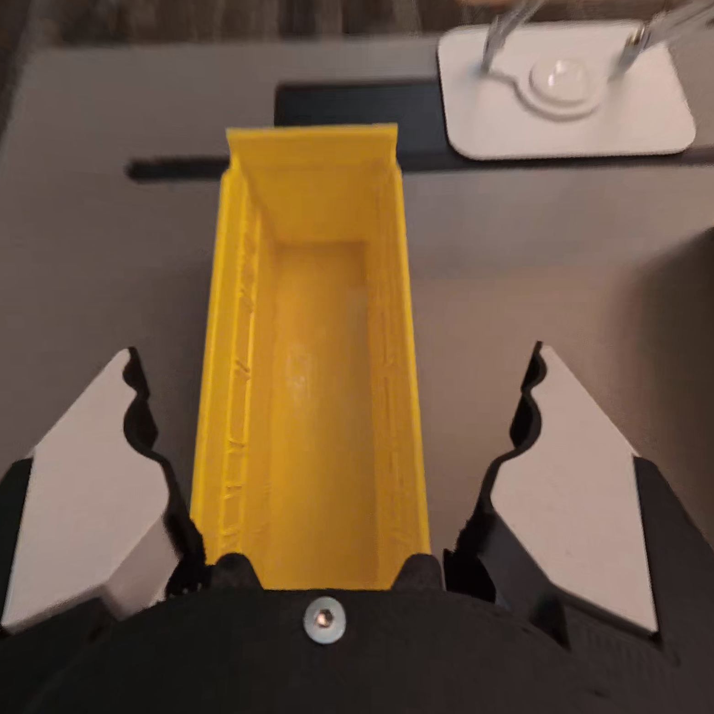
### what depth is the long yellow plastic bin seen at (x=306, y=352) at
around 28.8 cm

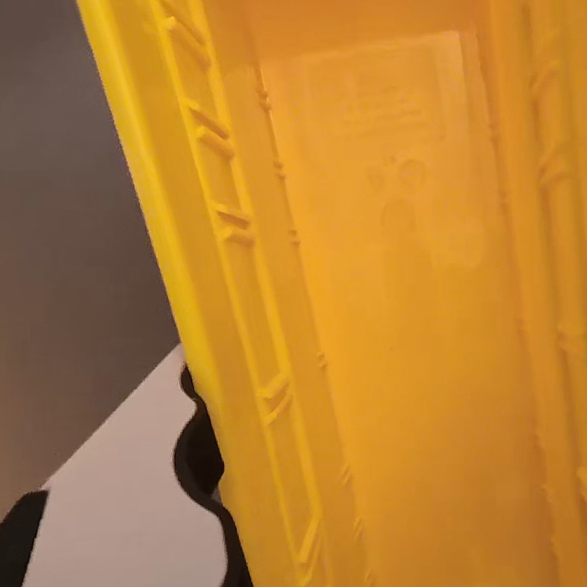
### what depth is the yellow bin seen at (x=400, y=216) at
around 20.8 cm

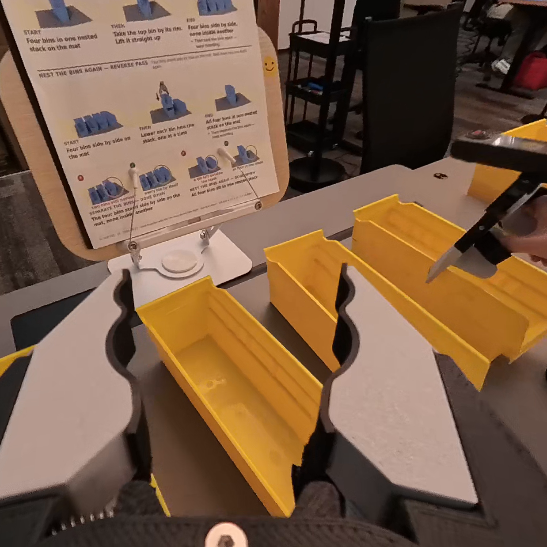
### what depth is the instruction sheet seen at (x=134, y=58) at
around 40.3 cm

